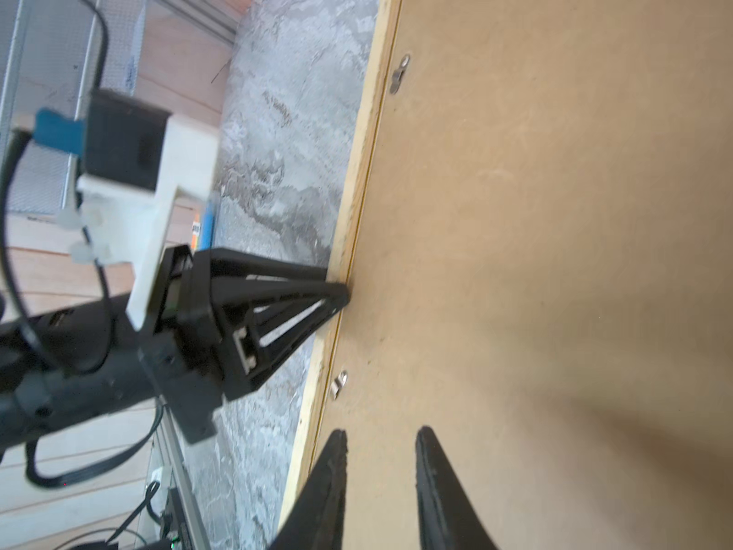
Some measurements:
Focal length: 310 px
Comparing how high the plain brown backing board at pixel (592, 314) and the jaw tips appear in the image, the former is higher.
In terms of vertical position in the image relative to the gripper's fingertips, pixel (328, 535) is further down.
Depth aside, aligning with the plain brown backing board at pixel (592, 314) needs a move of 75mm to the right and 26mm up.
